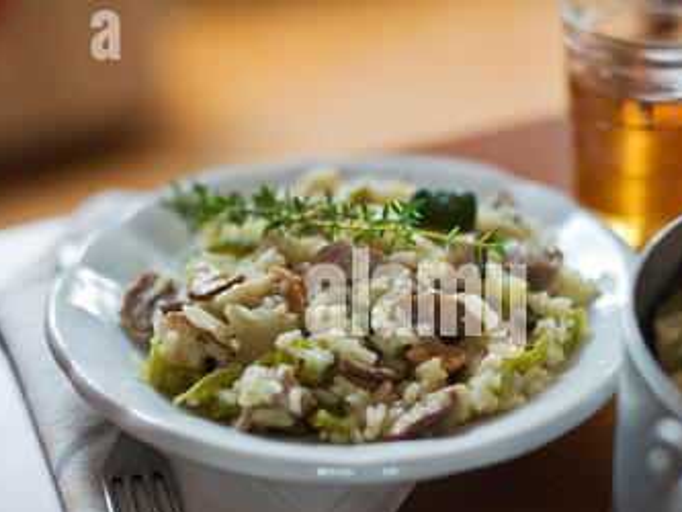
- longest extent of the thyme sprig at (318, 216): 6 inches.
- camera-to-thyme sprig at (318, 216) distance: 24 inches.
